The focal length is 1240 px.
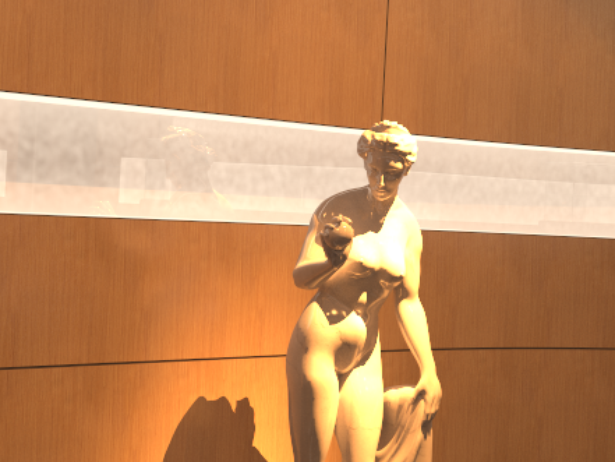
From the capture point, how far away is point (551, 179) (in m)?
5.58

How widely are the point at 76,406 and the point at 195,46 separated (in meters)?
1.36

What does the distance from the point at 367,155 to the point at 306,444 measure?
102cm

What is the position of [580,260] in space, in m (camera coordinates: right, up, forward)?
(1.26, -0.14, 5.64)

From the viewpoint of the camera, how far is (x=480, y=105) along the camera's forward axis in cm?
541

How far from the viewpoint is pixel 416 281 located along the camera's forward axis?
174 inches

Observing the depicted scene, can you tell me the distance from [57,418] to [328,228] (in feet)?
3.89

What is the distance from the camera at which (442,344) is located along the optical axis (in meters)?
5.37

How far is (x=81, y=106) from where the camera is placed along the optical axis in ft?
14.2

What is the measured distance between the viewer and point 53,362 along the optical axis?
4305mm

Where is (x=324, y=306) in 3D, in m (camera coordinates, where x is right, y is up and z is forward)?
(0.06, -0.26, 4.27)

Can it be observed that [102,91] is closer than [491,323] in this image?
Yes

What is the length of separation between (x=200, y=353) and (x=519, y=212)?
1.70 metres

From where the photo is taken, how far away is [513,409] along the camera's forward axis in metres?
5.56

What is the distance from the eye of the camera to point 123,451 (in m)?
4.49

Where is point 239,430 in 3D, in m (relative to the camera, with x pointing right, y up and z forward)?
(-0.26, -0.76, 4.78)

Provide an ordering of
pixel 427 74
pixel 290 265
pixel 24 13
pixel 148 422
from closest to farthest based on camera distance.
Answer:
pixel 24 13 < pixel 148 422 < pixel 290 265 < pixel 427 74

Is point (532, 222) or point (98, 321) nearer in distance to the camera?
point (98, 321)

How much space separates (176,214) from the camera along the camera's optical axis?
15.0ft

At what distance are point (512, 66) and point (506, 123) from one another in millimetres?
258

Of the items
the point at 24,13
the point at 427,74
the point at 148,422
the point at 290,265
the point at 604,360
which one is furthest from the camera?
the point at 604,360

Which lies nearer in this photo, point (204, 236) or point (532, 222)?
point (204, 236)

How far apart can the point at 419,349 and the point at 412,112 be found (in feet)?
4.09
